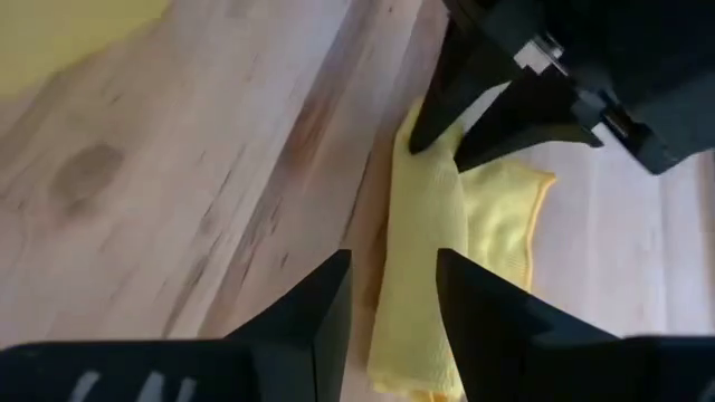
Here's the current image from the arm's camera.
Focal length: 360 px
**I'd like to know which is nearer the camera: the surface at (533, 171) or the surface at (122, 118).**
surface at (122, 118)

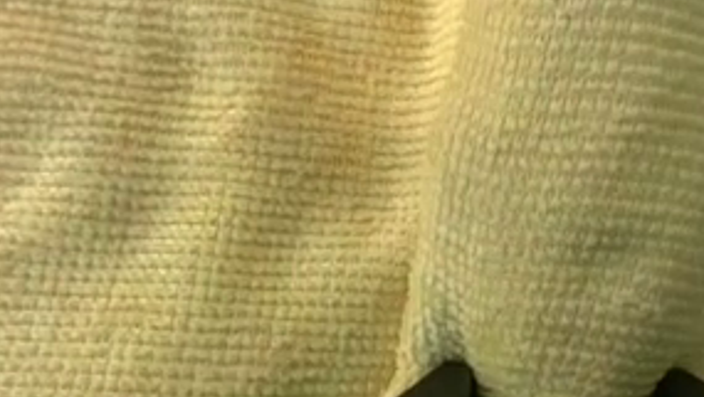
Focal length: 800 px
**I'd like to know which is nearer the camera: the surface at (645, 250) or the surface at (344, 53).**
surface at (645, 250)

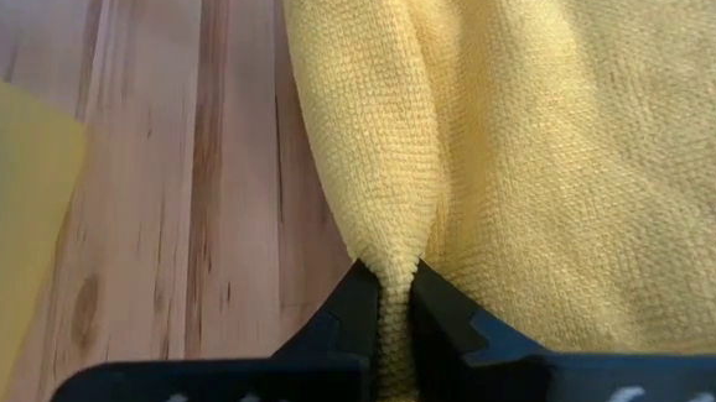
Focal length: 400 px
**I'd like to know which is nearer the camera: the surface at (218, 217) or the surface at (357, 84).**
surface at (357, 84)

